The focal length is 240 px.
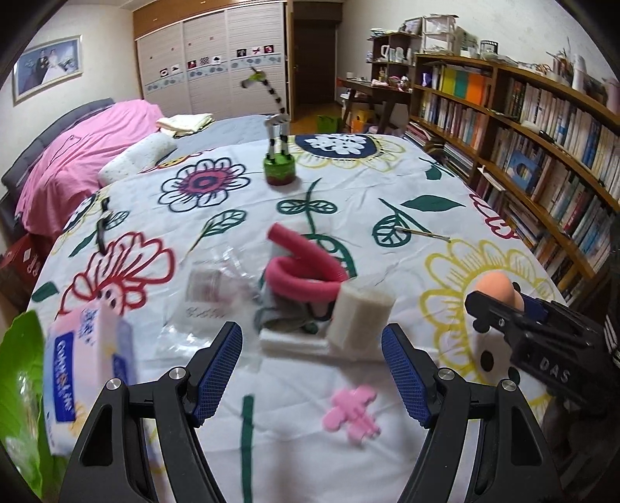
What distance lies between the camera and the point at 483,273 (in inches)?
8.45

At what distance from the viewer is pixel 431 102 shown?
118.7 cm

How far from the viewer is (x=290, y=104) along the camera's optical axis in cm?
293.7

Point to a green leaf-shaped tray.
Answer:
(19,391)

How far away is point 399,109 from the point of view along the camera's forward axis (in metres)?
1.605

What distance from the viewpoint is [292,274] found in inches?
6.60

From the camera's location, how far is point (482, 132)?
80.7 cm

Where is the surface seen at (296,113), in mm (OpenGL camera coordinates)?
(-240, 2499, -3424)

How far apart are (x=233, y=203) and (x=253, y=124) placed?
6.199 feet

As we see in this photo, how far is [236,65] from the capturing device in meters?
2.371

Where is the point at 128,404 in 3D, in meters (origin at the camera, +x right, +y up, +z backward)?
(-0.063, -0.049, -0.053)

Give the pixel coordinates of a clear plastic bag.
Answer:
(211, 286)

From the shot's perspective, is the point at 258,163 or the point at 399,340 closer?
the point at 399,340

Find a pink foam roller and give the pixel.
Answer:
[300, 277]

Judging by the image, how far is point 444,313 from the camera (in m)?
0.186

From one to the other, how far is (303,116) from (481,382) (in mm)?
3919

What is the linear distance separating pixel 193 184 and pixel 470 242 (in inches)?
15.61

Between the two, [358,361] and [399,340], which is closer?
[399,340]

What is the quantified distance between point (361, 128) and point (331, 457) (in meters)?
2.761

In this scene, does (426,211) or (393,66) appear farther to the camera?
(393,66)

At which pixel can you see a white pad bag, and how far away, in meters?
(359,319), 0.141 meters

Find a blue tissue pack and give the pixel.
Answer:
[83, 372]
